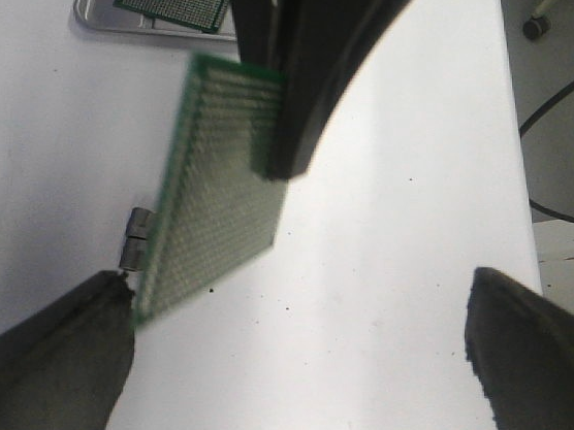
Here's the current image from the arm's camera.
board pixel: column 223, row 200
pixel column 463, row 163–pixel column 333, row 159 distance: 9.1 centimeters
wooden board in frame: No
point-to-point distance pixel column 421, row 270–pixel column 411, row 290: 1.5 centimeters
